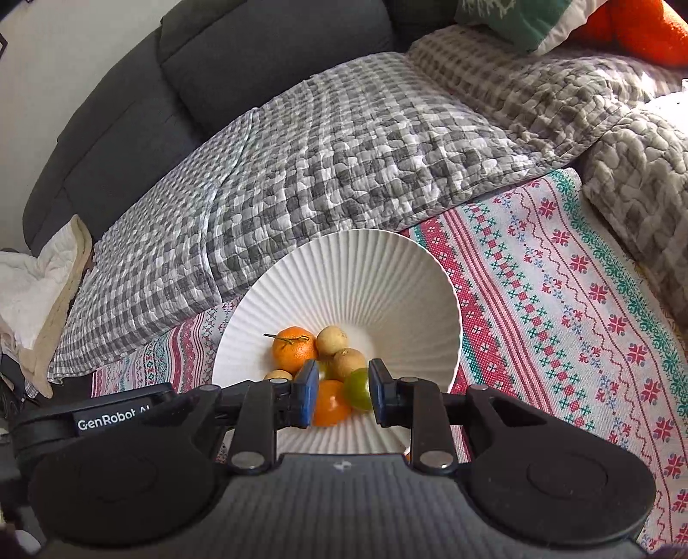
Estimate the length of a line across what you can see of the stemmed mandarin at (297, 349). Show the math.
Real span ≈ 3.6 cm
Endpoints: (272, 357), (315, 344)
Apparent span = √((315 − 272)² + (357 − 344)²) = 45 px
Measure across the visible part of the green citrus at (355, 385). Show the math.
Real span ≈ 2.6 cm
Endpoints: (354, 370), (359, 411)
Apparent span = √((359 − 354)² + (411 − 370)²) = 41 px
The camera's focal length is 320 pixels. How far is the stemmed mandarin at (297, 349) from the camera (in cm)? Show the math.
Depth = focal length × real span ÷ apparent span = 320 × 3.6 ÷ 45 = 25.6 cm
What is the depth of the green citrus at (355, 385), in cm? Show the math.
Depth = focal length × real span ÷ apparent span = 320 × 2.6 ÷ 41 = 20.3 cm
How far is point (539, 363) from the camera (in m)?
0.176
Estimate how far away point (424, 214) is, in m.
0.269
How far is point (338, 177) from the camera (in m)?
0.305
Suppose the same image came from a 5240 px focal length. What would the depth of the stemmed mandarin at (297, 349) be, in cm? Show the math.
Depth = focal length × real span ÷ apparent span = 5240 × 3.6 ÷ 45 = 419.2 cm
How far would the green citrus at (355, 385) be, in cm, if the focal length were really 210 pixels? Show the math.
Depth = focal length × real span ÷ apparent span = 210 × 2.6 ÷ 41 = 13.3 cm
